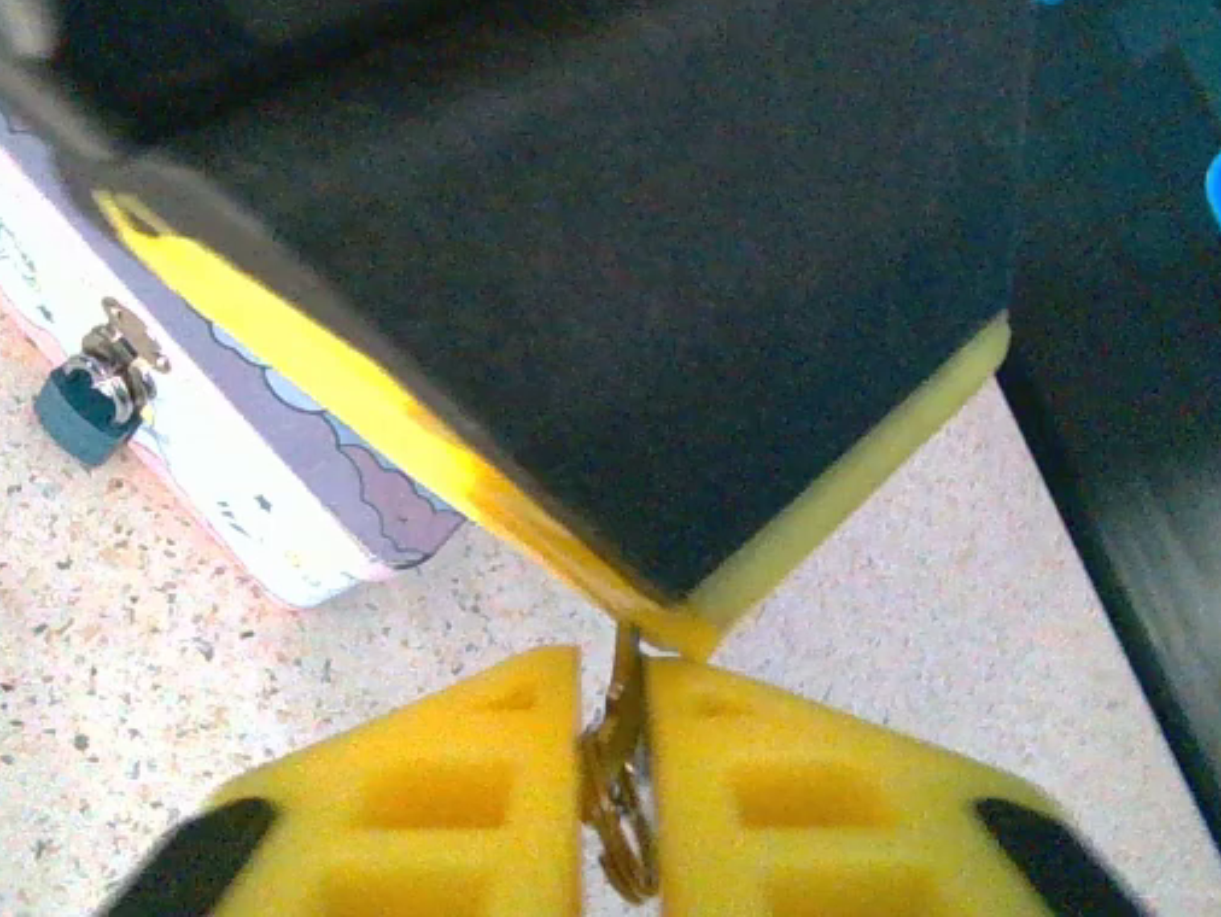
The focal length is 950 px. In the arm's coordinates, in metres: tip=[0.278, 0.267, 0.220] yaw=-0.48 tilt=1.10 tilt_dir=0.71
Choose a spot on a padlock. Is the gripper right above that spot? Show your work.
Padlock: pixel (83, 406)
Spot straight below the gripper: (136, 808)
Offset right in the image ≈ -0.040 m
Offset up in the image ≈ 0.093 m
Image right, in the arm's axes = (cos(yaw), sin(yaw)) = (cos(-0.48), sin(-0.48)) = (0.887, -0.462)
Image up, in the arm's axes = (-sin(yaw), cos(yaw)) = (0.462, 0.887)
Move = offset right · image right + offset up · image up = -0.040 · (0.887, -0.462) + 0.093 · (0.462, 0.887) = (0.007, 0.101) m
Target = tip + move = (0.278, 0.267) + (0.007, 0.101) = (0.285, 0.368) m
Distance to move = √(0.007² + 0.101²) = 0.101 m
Lined up (within 0.02 m)? 0.101 ≥ 0.02, so no
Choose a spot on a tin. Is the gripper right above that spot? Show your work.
Tin: pixel (242, 447)
Spot straight below the gripper: (136, 808)
Offset right in the image ≈ -0.007 m (measured parallel to the ground, though from here the point appears right of the landing spot)
Offset up in the image ≈ 0.076 m
Image right, in the arm's axes = (cos(yaw), sin(yaw)) = (cos(-0.48), sin(-0.48)) = (0.887, -0.462)
Image up, in the arm's axes = (-sin(yaw), cos(yaw)) = (0.462, 0.887)
Move = offset right · image right + offset up · image up = -0.007 · (0.887, -0.462) + 0.076 · (0.462, 0.887) = (0.029, 0.071) m
Target = tip + move = (0.278, 0.267) + (0.029, 0.071) = (0.307, 0.338) m
Distance to move = √(0.029² + 0.071²) = 0.077 m
Lined up (within 0.02 m)? 0.077 ≥ 0.02, so no
